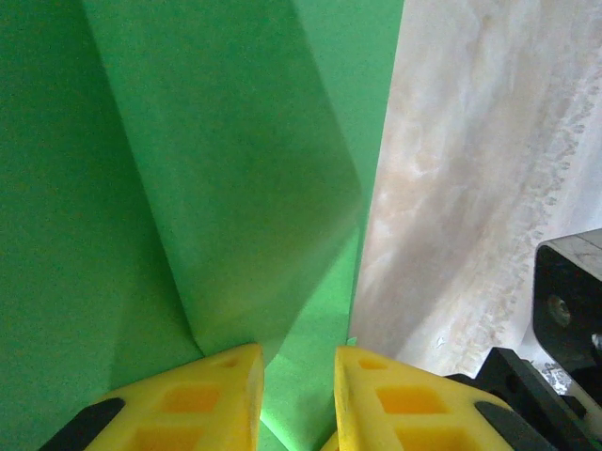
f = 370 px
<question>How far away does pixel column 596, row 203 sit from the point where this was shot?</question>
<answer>56.8 centimeters</answer>
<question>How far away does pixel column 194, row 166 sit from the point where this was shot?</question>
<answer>6.0 centimeters</answer>
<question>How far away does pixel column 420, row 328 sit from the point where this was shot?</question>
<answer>18.6 centimeters</answer>
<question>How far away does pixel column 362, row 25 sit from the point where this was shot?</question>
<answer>7.6 centimeters</answer>
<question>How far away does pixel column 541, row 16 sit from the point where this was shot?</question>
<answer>16.9 centimeters</answer>
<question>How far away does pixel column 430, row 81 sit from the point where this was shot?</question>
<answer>11.5 centimeters</answer>
